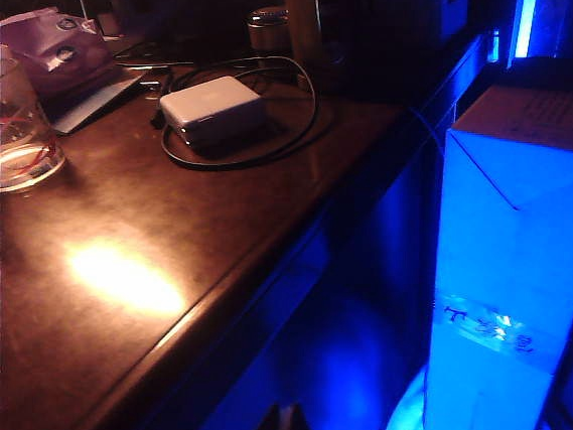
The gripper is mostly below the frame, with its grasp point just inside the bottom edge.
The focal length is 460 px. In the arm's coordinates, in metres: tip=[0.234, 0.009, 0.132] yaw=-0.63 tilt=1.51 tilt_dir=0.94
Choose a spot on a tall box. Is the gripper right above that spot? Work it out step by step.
Tall box: pixel (514, 286)
Going straight down, the gripper lands: below the picture
Gap right in the picture ≈ 0.136 m
Gap up in the picture ≈ 0.227 m
Picture right, in the arm's axes = (cos(yaw), sin(yaw)) = (cos(-0.63), sin(-0.63)) = (0.808, -0.589)
Picture up, in the arm's axes = (-sin(yaw), cos(yaw)) = (0.589, 0.808)
Move = gap right · picture right + gap up · picture up = 0.136 · (0.808, -0.589) + 0.227 · (0.589, 0.808) = (0.244, 0.103) m
Target = tip + move = (0.234, 0.009) + (0.244, 0.103) = (0.478, 0.112) m
Distance to move = √(0.244² + 0.103²) = 0.265 m
Lined up (within 0.02 m)? 0.265 ≥ 0.02, so no
